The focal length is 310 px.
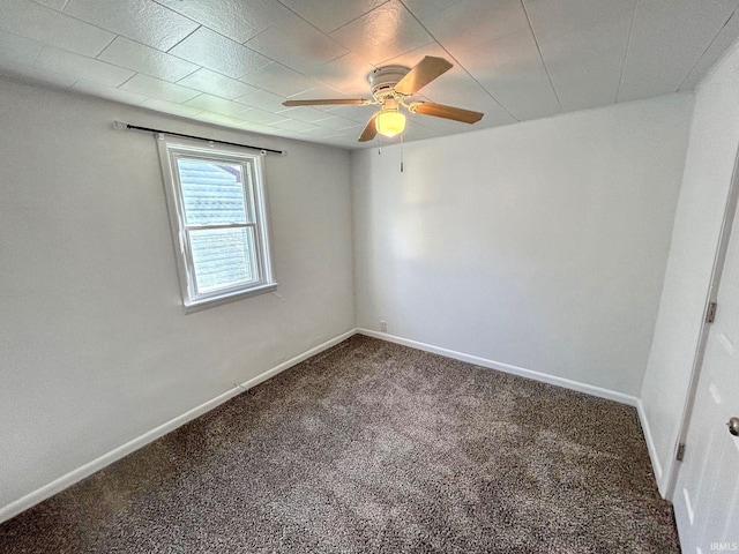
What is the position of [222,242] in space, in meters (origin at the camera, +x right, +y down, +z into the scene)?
(-1.26, -0.29, 2.64)

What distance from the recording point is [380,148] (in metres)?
3.21

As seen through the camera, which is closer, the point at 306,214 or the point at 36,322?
the point at 36,322

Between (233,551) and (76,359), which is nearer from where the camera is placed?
(233,551)

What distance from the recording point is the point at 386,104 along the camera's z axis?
1.57 metres

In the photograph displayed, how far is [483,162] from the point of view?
9.09 ft

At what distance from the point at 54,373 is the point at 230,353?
109cm

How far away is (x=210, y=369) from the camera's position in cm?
255

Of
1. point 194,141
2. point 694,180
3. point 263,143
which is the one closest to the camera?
point 694,180

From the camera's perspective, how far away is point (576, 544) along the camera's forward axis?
4.73 ft

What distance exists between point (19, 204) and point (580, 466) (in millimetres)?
3460

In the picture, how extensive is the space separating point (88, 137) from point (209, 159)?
0.77 m

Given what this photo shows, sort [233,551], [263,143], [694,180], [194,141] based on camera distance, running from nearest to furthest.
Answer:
1. [233,551]
2. [694,180]
3. [194,141]
4. [263,143]

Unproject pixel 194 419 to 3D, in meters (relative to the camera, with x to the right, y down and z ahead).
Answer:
(-1.38, 1.12, 2.44)

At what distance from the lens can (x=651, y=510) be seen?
1.57 metres

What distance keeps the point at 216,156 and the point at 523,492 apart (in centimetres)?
311

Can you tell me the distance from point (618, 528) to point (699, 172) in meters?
1.90

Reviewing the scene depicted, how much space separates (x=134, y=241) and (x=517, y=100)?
2.68 meters

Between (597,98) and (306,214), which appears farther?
(306,214)

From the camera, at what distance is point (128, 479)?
6.18 ft

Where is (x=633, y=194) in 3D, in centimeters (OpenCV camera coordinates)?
(186, -58, 219)

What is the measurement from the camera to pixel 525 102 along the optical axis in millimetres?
2053

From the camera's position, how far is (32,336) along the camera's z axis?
170 cm
